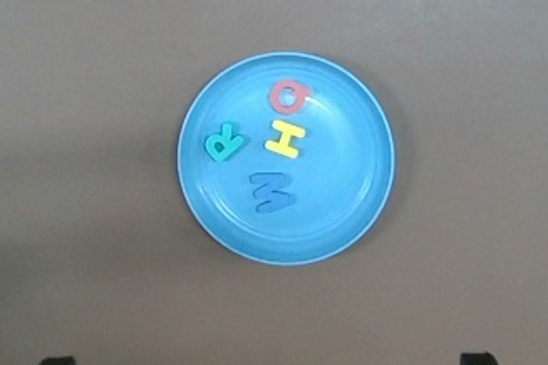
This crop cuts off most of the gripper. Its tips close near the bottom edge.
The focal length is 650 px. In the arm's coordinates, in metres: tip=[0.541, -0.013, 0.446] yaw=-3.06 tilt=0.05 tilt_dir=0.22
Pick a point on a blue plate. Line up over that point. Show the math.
Blue plate: pixel (285, 163)
Spot straight below the gripper: (322, 133)
Offset right in the image ~ -0.035 m
Offset up in the image ~ -0.028 m
Image right, in the arm's axes = (cos(yaw), sin(yaw)) = (cos(-3.06), sin(-3.06)) = (-0.997, -0.082)
Image up, in the arm's axes = (-sin(yaw), cos(yaw)) = (0.082, -0.997)
Move = offset right * image right + offset up * image up = -0.035 * (-0.997, -0.082) + (-0.028) * (0.082, -0.997) = (0.033, 0.031) m
New position = tip + move = (0.541, -0.013) + (0.033, 0.031) = (0.574, 0.018) m
Length of the move = sqrt(0.033**2 + 0.031**2) = 0.045 m
Lined up before moving (within 0.02 m)? 0.045 >= 0.02, so no
